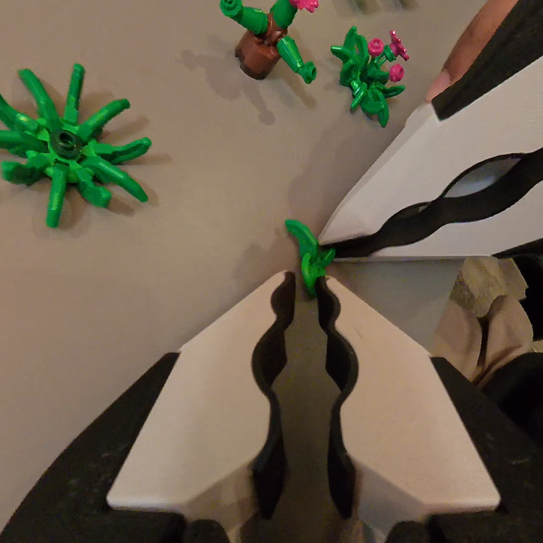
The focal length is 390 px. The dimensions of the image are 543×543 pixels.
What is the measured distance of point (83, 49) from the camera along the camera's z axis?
0.470ft

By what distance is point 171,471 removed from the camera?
6.7cm

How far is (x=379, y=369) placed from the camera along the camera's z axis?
0.286 ft

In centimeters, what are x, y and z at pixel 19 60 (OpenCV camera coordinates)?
(-7.0, -5.8, 13.1)

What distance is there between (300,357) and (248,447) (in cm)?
8.2

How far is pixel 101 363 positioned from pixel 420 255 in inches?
4.57

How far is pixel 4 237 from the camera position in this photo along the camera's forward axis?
0.377 feet

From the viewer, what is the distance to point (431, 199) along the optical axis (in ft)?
0.44

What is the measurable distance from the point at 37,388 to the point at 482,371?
283 mm

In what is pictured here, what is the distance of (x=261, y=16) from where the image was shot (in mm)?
159

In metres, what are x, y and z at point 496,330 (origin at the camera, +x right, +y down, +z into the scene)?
(0.183, 0.049, 0.295)

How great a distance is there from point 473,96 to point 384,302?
0.09 metres

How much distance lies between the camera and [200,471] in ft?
0.22

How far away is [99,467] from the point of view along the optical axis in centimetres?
6.9

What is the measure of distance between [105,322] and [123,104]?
6.5 cm

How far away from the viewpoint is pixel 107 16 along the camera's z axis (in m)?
0.15

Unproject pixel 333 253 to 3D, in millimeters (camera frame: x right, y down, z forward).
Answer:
(27, -6, 162)
